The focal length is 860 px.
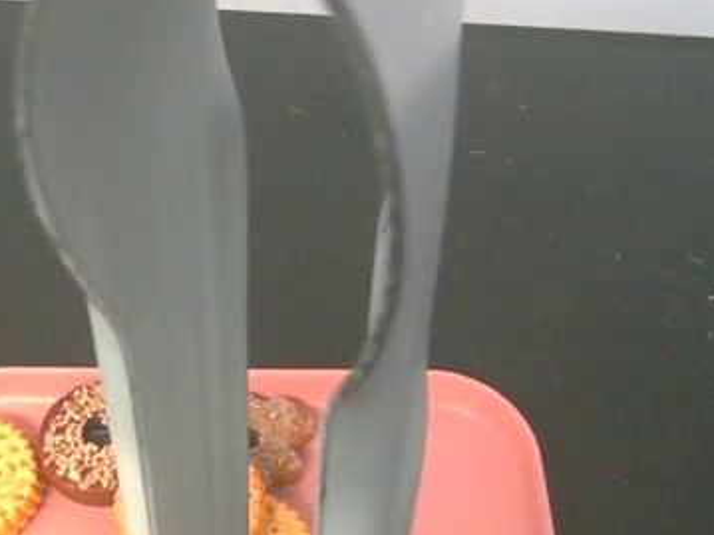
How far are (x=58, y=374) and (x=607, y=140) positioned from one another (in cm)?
26.7

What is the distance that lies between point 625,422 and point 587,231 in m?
0.092

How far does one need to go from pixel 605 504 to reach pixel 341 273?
13.1cm

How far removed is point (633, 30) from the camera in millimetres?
494

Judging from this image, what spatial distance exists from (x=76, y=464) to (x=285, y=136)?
197mm

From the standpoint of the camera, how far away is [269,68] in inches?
17.73

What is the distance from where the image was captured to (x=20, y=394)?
0.995ft

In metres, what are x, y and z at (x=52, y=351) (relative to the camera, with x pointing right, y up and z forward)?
(-0.119, -0.033, 0.324)

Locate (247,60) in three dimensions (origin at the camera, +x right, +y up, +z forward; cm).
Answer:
(-5.9, 11.1, 45.8)

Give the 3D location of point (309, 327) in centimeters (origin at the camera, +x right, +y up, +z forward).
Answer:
(-1.9, -2.3, 33.5)

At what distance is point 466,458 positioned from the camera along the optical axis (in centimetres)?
29.6

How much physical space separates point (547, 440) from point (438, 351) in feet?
0.166

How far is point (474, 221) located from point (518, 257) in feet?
0.084

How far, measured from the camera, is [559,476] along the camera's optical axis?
29.6cm

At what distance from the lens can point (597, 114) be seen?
425 millimetres

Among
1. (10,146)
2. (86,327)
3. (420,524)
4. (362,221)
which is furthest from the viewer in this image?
(10,146)

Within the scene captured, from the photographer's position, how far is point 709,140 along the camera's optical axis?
413 millimetres

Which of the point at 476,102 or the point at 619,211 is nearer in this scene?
the point at 619,211

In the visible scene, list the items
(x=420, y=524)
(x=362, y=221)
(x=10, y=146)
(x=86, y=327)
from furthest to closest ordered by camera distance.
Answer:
(x=10, y=146), (x=362, y=221), (x=86, y=327), (x=420, y=524)

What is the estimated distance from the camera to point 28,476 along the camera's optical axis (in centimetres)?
27.4

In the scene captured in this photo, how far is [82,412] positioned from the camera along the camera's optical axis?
0.284 metres

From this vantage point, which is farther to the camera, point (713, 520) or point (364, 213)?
point (364, 213)

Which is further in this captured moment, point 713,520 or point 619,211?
point 619,211
